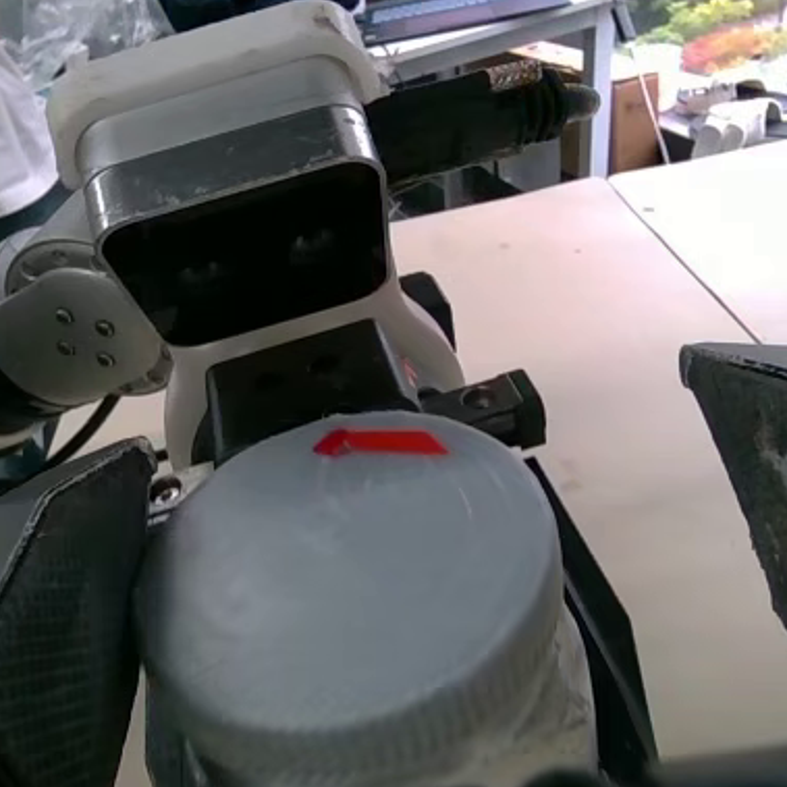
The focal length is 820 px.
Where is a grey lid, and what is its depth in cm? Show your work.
Pixel: (347, 615)
Opposite edges: (139, 619), (559, 581)
Size in the image = √((559 − 139)² + (619 − 581)²) = 422 px
True size ≈ 4.6 cm
Distance = focal length × true size / size in the image = 820 × 4.6 / 422 = 8.9 cm
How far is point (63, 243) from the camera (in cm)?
22.8
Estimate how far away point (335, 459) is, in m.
0.105
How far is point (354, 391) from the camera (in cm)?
13.7
